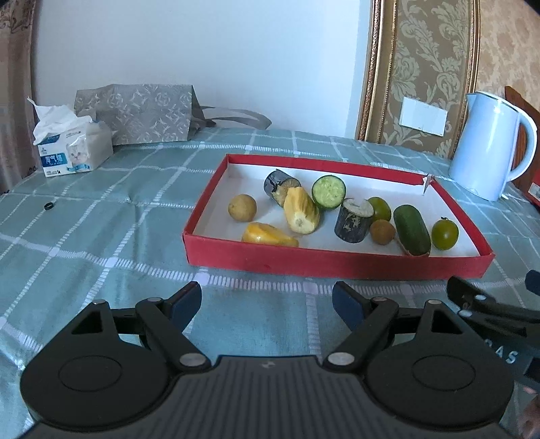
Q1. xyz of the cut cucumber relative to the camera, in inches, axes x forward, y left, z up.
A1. (9.4, -2.3, 1.3)

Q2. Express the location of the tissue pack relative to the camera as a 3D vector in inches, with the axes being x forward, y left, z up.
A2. (12.8, 13.3, 5.2)

